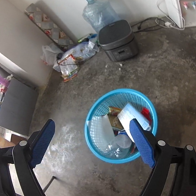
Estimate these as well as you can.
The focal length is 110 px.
Operator: Find the real distance, not the image one, between pixel (35, 122) and pixel (45, 32). Give it in inches. Return JSON.
Robot: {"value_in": 39.5}
Operator: What's the distance between pixel (77, 46) and pixel (70, 62), in inches? Return JSON.
Robot: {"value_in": 7.5}
Operator: How far do you reckon pixel (51, 92) is from pixel (120, 14), in inches? Return JSON.
Robot: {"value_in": 41.7}
Operator: pixel (120, 14) further from lens than pixel (35, 122)
Return JSON.
Robot: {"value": false}
